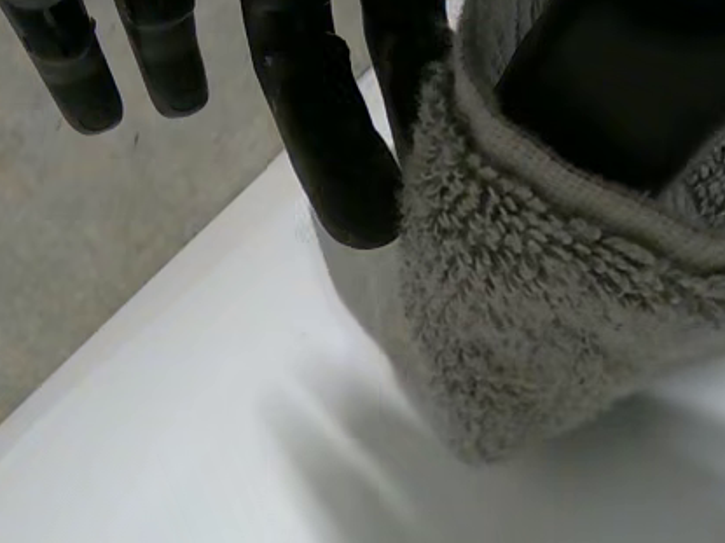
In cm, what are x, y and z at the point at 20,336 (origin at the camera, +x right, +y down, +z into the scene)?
(-31.6, 6.0, 63.6)

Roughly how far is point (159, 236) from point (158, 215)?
20 millimetres

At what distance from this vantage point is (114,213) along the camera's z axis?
649 mm

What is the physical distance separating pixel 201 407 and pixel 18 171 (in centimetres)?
37.5

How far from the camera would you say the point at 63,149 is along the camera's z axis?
2.046ft

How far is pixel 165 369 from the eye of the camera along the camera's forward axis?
1.430ft

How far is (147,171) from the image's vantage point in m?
0.654

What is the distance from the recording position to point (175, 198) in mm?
667

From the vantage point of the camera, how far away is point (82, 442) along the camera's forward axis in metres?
0.442

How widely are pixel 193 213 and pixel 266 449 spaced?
0.433 meters

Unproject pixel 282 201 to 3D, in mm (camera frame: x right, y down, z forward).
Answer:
(-64, -55, 554)

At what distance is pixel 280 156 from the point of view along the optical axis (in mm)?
688

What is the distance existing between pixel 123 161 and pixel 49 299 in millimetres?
145

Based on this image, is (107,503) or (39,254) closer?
(107,503)

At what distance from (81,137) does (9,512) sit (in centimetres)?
33.5

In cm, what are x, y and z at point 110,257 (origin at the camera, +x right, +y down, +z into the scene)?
(-23.7, -1.3, 65.4)

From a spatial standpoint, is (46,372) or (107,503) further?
(46,372)

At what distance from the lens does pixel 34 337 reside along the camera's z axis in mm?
641

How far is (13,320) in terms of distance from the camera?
0.632 m

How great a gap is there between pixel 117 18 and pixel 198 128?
0.376 feet
